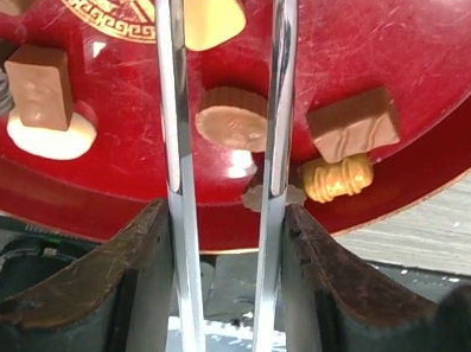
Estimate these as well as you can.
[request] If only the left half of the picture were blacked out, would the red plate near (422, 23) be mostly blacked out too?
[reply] no
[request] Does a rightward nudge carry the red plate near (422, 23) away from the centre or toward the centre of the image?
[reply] away from the centre
